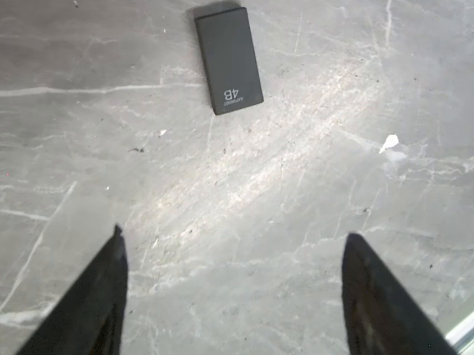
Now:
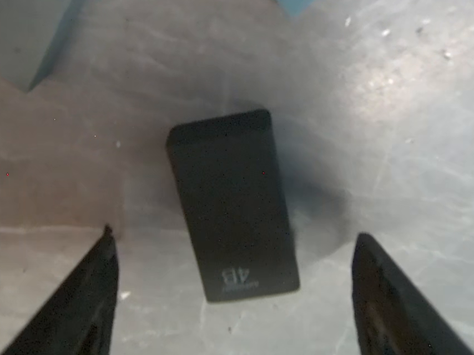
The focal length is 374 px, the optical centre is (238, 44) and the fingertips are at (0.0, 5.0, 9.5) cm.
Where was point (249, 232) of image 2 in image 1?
[238, 69]
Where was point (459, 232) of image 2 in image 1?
[336, 73]
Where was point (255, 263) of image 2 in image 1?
[241, 86]
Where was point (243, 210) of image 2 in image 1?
[235, 54]
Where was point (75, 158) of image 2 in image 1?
[140, 40]
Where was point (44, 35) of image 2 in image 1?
out of view
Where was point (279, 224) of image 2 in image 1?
[252, 61]
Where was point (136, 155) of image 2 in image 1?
[174, 37]
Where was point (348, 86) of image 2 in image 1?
out of view
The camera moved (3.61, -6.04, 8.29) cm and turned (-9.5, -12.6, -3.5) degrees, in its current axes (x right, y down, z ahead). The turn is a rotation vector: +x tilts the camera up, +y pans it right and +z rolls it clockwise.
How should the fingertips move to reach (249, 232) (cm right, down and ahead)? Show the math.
Same point in image 1: (238, 69)
Lens distortion: small
Without the rotation = (238, 69) rotated by (9.5, 12.6, 3.5) degrees = (322, 9)
Parallax in y = 9 - 232 = -223 px
Pixels from centre = 9 - 44 = -35 px
Depth = (focal length × move down - pixels from centre × move ahead) / parallax = (374 × (-6.04) - (-35) × 8.29) / (-223) = (-2258.96 - (-290.15)) / (-223) = -1968.81 / (-223) = 8.8 cm
Right of the camera ≈ 0.3 cm
Down from the camera ≈ 4.2 cm
From the fingertips = (right, down, depth) - fingertips = (0.3, 4.2, 8.8) - (0.0, 5.0, 9.5) = (0.3, -0.8, -0.7) cm
Between the fingers? maybe
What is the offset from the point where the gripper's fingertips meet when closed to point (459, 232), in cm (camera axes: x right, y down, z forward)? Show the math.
Same point in image 1: (336, 73)
Lens distortion: small
Without the rotation = (336, 73) rotated by (9.5, 12.6, 3.5) degrees = (431, 20)
Parallax in y = 20 - 232 = -212 px
Pixels from centre = 20 - 44 = -24 px
Depth = (focal length × move down - pixels from centre × move ahead) / parallax = (374 × (-6.04) - (-24) × 8.29) / (-212) = (-2258.96 - (-198.96)) / (-212) = -2060 / (-212) = 9.7 cm
Right of the camera ≈ 5.8 cm
Down from the camera ≈ 4.6 cm
From the fingertips = (right, down, depth) - fingertips = (5.8, 4.6, 9.7) - (0.0, 5.0, 9.5) = (5.8, -0.4, 0.2) cm
Between the fingers? no
